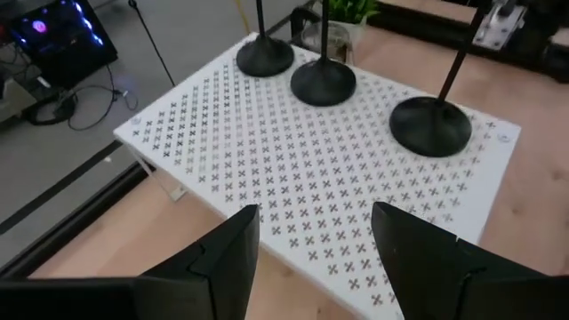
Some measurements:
Q: What's the left-right separation from the fingertips to the large white perforated board at column 253, row 148?
A: Left 4.0 cm.
Q: On the wrist camera, does the arm need to shift up or down to be pointed dead at the free black holder at column 265, row 56?
A: Up.
Q: am i left of the free black holder at column 265, row 56
Return a boolean.
A: False
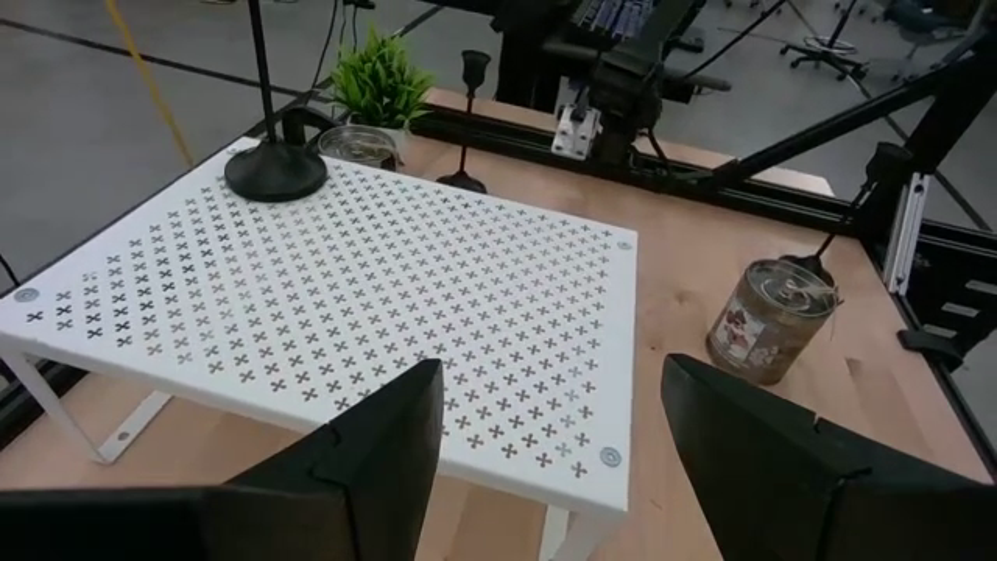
Q: What's the left-right separation from the fingertips to the large white perforated board at column 265, row 306?
A: Left 13.9 cm.
